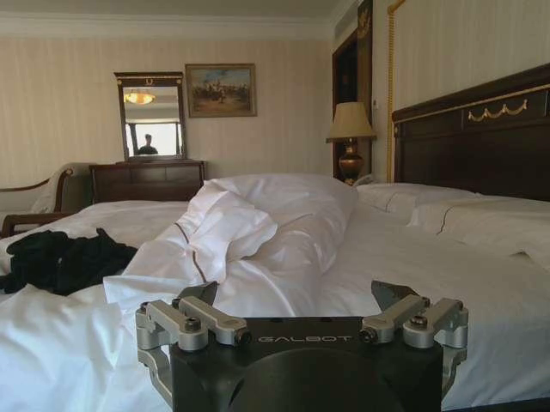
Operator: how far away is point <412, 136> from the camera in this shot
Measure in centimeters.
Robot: 229.7
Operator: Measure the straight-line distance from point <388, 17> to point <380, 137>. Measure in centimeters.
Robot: 93.1
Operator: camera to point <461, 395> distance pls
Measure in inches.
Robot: 26.0
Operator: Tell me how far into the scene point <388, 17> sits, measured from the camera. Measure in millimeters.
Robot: 2645
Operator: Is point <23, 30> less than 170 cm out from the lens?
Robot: No.
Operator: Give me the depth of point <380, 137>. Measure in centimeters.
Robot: 289.7
